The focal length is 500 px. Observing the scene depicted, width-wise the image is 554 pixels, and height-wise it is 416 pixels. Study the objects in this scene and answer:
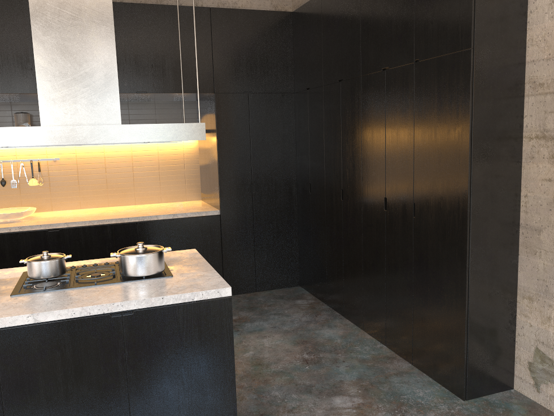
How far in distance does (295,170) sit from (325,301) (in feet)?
4.84

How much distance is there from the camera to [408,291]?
145 inches

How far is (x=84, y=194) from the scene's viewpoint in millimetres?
5806

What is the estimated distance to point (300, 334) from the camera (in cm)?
436

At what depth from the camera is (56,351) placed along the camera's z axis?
7.60ft

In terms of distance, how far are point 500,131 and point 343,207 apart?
1778 millimetres

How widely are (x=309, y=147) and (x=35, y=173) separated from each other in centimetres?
308

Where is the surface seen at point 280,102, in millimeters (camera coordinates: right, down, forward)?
(37, -1144, 5411)

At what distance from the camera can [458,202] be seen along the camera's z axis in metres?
3.09

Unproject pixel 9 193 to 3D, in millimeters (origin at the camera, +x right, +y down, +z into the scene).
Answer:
(-2964, -159, 5540)

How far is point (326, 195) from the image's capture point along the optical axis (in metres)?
4.89

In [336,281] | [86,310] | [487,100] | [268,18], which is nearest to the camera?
[86,310]

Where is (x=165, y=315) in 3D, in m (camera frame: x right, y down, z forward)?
(-0.55, 0.53, 2.47)

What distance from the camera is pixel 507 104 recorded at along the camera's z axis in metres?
3.02

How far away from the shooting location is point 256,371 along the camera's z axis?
12.1ft

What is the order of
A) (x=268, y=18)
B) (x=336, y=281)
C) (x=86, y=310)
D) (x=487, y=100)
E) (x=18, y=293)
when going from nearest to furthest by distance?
1. (x=86, y=310)
2. (x=18, y=293)
3. (x=487, y=100)
4. (x=336, y=281)
5. (x=268, y=18)

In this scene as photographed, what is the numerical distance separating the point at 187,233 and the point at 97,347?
9.50 ft

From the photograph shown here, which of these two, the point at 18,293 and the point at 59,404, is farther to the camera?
the point at 18,293

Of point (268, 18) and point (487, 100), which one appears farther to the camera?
point (268, 18)

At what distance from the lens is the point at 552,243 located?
2.95m

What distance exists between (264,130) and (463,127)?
8.92 ft

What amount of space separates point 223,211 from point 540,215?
3.17 meters

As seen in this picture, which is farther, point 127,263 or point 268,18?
point 268,18
